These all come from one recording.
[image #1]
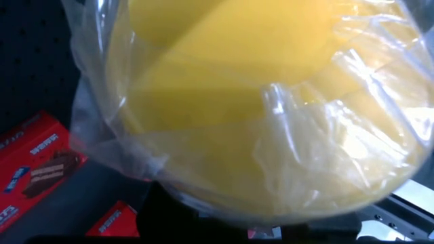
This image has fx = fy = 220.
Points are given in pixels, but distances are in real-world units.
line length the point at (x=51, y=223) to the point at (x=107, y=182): 3.2 inches.
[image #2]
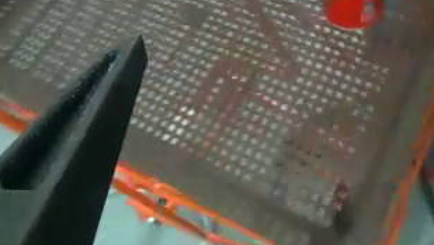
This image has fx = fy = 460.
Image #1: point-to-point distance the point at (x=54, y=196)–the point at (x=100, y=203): 2.6 inches.
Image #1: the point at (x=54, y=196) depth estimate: 12.2 inches.
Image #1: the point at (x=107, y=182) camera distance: 13.0 inches.
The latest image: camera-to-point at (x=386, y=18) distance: 17.4 inches.
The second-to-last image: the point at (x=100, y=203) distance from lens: 12.4 inches.
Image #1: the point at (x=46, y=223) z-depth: 11.5 inches.
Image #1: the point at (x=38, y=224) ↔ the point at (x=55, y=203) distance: 1.2 inches.
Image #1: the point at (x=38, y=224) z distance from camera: 11.4 inches.
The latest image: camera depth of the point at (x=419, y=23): 16.9 inches.
